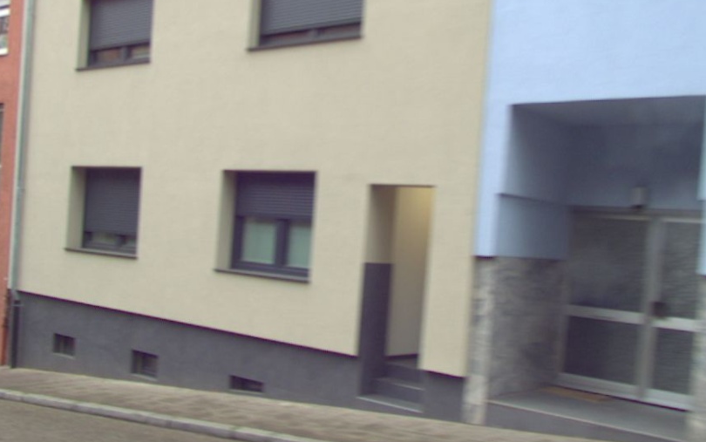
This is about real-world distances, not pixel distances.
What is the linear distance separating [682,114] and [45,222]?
10.0 meters

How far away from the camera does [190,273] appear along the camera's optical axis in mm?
11917

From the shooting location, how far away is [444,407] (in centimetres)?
934

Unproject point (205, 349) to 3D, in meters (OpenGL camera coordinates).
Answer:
(-2.04, -1.71, -11.79)

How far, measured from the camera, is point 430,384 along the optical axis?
10.2m

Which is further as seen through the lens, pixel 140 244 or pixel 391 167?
pixel 140 244

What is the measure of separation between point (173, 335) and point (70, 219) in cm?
315

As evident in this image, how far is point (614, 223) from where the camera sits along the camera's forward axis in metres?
9.99

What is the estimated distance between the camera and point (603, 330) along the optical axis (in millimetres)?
10051

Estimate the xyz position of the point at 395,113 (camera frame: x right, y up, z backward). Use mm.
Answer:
(460, 1156, -9832)

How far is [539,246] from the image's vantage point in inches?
386

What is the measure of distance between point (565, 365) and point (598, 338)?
0.52 metres

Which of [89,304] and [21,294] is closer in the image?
[89,304]

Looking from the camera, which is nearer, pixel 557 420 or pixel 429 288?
pixel 557 420

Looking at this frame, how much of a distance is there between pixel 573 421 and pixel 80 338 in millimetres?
8343

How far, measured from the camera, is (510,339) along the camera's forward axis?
9.29 m

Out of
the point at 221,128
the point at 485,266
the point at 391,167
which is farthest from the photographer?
the point at 221,128

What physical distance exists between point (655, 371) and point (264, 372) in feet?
15.3

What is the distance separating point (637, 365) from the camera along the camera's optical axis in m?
9.73

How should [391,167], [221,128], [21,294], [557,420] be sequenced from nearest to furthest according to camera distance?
[557,420] → [391,167] → [221,128] → [21,294]

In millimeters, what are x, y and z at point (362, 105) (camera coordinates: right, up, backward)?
(98, 1286, -10126)

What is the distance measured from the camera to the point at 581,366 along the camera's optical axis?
1018 centimetres

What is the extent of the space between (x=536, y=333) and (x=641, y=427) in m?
1.79
